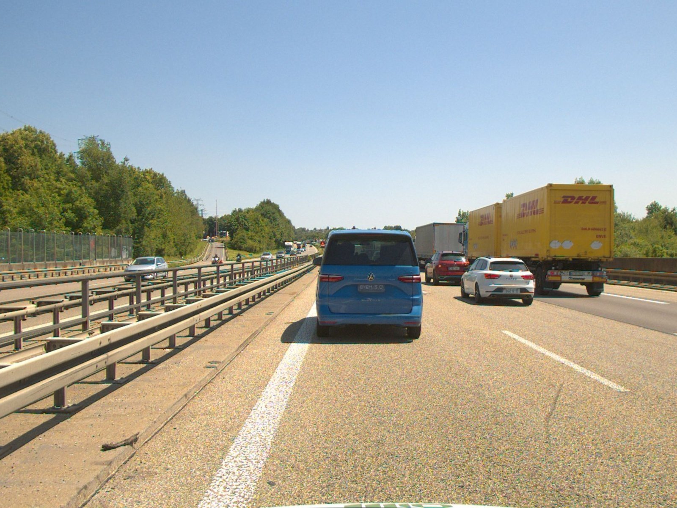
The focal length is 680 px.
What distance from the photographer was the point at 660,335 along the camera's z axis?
13.1 metres

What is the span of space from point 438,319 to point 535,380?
720 centimetres

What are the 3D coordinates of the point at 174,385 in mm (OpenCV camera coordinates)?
(-1735, 1325, 7299)

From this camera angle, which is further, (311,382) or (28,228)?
(28,228)

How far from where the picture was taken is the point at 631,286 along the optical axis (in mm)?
32834

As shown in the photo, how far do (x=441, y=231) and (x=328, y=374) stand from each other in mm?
49022

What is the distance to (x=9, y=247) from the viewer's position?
165ft

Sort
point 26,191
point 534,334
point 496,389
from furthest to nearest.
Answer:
point 26,191
point 534,334
point 496,389

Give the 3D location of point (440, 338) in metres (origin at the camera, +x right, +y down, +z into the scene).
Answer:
(1.83, 1.44, 12.20)

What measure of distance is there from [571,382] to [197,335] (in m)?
6.04

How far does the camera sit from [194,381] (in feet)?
24.6

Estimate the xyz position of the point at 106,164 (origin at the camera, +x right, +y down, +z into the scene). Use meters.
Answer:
(-26.74, -9.83, 79.76)

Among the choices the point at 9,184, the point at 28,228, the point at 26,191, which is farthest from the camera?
the point at 26,191

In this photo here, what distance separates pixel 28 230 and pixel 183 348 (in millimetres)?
59333

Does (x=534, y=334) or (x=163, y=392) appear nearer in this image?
(x=163, y=392)

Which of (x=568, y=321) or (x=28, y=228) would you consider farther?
(x=28, y=228)

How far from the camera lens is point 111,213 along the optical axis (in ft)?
264

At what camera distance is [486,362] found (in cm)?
951

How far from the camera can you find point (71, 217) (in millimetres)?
70807

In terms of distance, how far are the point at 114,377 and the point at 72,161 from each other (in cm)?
7970

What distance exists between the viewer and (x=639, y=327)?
571 inches

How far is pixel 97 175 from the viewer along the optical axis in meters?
80.5

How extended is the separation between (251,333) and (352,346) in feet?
6.52
